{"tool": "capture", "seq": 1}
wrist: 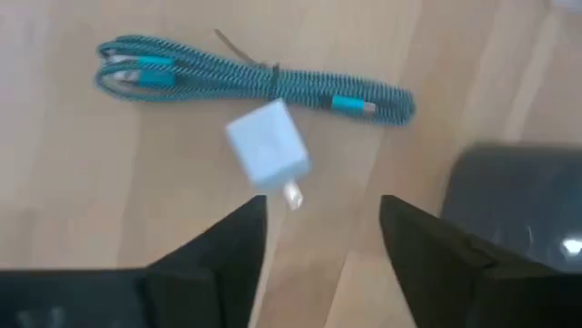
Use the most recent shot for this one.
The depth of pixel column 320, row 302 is twenty centimetres.
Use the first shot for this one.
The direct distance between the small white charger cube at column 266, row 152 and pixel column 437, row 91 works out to twelve centimetres.
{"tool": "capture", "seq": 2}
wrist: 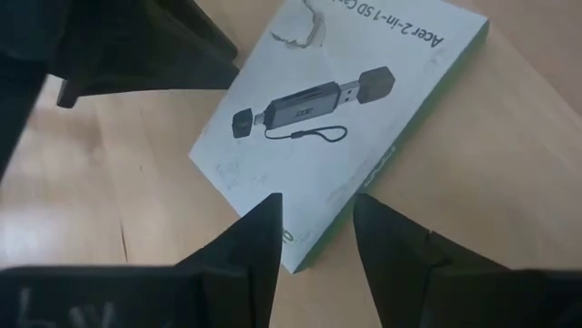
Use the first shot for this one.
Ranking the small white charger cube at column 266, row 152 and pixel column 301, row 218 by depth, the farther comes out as pixel column 301, row 218.
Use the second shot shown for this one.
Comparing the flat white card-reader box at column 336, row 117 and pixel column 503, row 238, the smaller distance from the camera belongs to pixel column 503, row 238.
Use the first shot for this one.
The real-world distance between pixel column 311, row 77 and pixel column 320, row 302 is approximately fourteen centimetres.
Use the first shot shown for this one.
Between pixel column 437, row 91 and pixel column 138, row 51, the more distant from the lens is pixel column 437, row 91.
